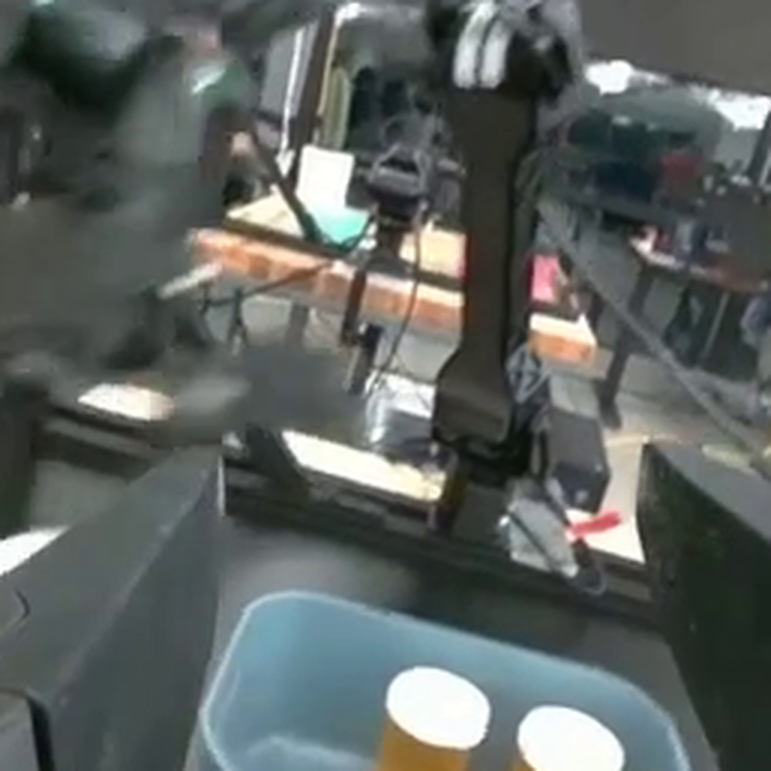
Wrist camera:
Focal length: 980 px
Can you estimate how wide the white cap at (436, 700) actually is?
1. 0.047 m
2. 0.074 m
1

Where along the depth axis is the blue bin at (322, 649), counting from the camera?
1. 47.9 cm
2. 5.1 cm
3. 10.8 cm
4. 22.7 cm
1

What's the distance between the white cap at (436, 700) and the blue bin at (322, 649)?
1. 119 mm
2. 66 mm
2

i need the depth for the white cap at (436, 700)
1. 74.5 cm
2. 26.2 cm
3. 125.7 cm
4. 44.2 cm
4

